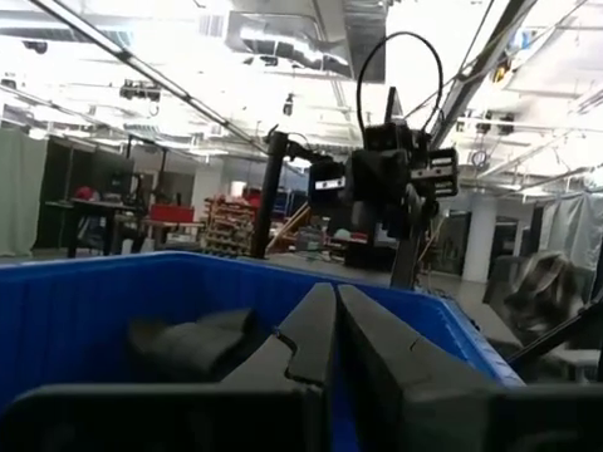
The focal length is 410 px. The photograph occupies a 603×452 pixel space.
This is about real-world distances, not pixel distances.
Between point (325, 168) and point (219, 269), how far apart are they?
0.268 metres

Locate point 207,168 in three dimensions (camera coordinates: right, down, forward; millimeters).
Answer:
(-1242, -757, 5395)

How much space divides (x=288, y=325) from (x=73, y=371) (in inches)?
17.88

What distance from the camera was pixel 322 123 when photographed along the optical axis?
520.1cm

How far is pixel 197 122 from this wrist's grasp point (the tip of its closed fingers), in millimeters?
5625

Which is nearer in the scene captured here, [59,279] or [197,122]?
[59,279]

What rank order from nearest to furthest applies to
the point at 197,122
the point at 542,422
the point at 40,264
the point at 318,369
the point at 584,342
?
the point at 542,422 → the point at 318,369 → the point at 40,264 → the point at 584,342 → the point at 197,122

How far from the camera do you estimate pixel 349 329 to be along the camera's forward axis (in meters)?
0.087

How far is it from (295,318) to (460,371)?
1.29 inches

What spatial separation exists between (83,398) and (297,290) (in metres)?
0.574

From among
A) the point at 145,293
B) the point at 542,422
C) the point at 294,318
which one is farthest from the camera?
the point at 145,293

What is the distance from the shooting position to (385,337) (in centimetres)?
7.4

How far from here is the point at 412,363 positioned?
64 mm

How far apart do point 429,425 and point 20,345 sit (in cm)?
43.3

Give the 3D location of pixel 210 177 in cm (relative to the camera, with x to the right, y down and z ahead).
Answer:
(-120.3, -63.7, 537.1)

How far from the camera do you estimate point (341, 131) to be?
5.185 meters

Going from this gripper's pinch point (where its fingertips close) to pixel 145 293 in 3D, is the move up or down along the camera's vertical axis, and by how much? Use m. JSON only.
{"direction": "down", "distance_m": 0.071}

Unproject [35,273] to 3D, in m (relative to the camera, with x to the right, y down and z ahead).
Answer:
(-0.253, 0.045, 0.382)

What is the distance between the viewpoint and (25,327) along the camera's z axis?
37.6 cm

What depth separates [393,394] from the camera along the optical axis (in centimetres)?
6.2

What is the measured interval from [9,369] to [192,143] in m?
5.312

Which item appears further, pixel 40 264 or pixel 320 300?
pixel 40 264

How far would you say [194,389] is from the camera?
35 mm

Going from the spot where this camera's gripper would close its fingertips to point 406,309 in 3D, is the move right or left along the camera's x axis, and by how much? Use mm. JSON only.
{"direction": "right", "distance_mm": 102}

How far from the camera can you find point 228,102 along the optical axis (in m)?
5.348

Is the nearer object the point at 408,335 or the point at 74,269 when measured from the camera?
the point at 408,335

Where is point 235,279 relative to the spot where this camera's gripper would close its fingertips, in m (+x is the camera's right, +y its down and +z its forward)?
(-0.112, 0.063, 0.523)
